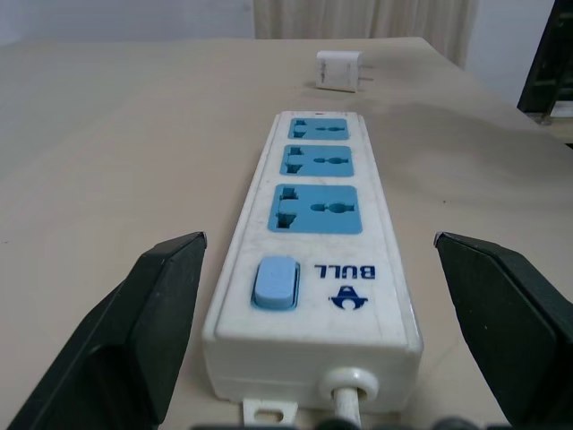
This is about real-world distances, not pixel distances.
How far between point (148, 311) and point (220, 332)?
0.104 feet

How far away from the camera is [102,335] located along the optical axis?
2.39 inches

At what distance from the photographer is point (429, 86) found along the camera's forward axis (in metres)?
0.385

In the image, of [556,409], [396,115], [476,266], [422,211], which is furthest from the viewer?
[396,115]

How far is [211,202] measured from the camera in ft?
0.679

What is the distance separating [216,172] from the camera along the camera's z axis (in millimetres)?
234

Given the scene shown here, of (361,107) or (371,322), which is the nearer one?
(371,322)

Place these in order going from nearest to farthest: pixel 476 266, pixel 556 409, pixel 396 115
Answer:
1. pixel 556 409
2. pixel 476 266
3. pixel 396 115

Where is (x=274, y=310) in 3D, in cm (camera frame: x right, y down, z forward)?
(-0.4, 2.6, 9.7)

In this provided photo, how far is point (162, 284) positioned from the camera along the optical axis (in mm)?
72

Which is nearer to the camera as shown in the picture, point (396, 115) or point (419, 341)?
point (419, 341)

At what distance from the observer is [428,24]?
0.979m

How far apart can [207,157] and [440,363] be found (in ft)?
0.641

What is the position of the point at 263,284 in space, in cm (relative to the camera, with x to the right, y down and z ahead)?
(-0.7, 2.0, 10.1)

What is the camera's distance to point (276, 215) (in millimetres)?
135

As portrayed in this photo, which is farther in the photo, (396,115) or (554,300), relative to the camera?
(396,115)

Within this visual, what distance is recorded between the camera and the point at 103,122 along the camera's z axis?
0.323m

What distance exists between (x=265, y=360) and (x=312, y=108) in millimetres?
276

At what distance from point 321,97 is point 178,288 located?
1.036 ft

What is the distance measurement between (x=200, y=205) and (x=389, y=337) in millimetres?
142

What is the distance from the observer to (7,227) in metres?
0.193

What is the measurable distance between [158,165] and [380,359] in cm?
20.6

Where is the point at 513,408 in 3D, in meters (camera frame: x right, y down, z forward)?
(0.045, 0.039, 0.070)
